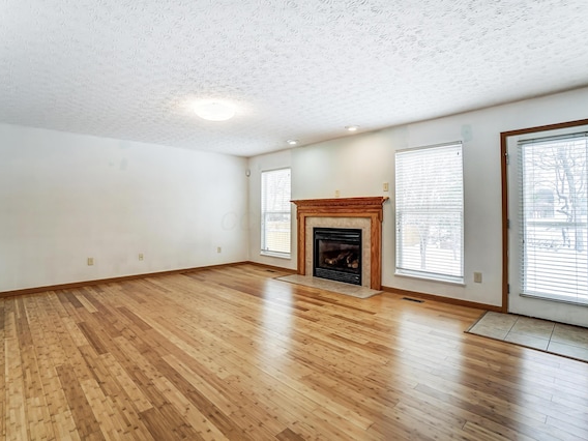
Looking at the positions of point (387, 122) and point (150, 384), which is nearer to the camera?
point (150, 384)

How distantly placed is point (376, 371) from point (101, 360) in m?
2.12

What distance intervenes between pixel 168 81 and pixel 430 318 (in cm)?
373

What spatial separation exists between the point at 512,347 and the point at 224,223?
539 cm

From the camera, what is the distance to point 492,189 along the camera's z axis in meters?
3.74

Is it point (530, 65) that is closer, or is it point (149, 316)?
point (530, 65)

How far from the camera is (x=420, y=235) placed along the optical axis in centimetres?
438

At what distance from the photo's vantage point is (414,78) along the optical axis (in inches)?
116

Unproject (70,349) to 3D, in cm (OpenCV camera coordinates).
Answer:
(-191, 110, 259)

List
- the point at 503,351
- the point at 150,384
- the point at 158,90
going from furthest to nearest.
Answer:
the point at 158,90 → the point at 503,351 → the point at 150,384

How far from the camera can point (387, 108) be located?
3.78 m

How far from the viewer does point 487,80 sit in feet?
9.93

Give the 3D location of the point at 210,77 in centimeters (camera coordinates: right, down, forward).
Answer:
(-79, -136, 290)

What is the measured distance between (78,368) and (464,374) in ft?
9.38

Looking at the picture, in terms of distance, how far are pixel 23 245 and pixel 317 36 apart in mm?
4956

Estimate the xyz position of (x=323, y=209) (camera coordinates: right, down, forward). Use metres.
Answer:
(0.52, -0.19, 5.49)

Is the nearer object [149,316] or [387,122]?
[149,316]

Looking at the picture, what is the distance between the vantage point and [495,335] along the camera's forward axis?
298cm

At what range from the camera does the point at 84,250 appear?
4907 millimetres

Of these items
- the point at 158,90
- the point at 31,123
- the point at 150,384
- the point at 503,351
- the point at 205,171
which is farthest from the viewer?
the point at 205,171

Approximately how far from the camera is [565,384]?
7.08 feet

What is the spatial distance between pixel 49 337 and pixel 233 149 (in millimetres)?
4347

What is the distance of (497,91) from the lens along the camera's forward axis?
3.30 metres
